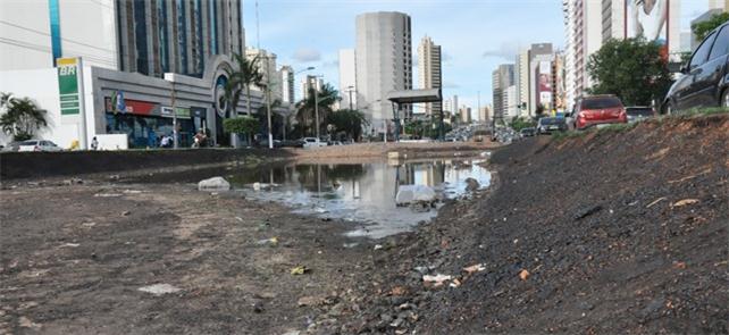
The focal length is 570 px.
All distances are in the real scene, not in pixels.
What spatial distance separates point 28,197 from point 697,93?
16.8 metres

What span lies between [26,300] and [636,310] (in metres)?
5.76

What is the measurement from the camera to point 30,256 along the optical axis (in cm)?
805

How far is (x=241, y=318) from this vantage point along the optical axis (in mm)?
5434

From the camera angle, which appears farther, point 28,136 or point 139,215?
point 28,136

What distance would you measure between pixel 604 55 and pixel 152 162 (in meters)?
39.5

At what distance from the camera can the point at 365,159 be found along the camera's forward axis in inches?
1780

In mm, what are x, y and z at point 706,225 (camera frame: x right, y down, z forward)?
(2613, 442, 4332)

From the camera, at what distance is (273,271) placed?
739cm

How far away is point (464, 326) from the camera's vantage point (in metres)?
4.29

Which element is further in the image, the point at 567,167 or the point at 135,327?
the point at 567,167

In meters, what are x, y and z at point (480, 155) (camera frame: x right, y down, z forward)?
(9.13, -0.98, 44.53)

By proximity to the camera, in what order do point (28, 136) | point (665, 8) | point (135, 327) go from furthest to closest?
point (665, 8)
point (28, 136)
point (135, 327)

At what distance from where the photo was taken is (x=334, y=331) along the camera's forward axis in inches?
197

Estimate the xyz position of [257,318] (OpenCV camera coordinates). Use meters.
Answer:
(-1.03, 1.45, 5.46)

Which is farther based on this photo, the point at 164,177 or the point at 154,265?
the point at 164,177

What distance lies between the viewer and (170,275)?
7.09 m

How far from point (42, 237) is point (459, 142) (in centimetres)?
4709

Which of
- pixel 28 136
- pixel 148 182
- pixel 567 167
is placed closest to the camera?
pixel 567 167

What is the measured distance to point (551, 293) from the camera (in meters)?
4.35

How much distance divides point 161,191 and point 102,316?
14.7m

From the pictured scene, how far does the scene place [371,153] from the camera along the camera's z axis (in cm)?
5091

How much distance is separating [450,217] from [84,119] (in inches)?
1619
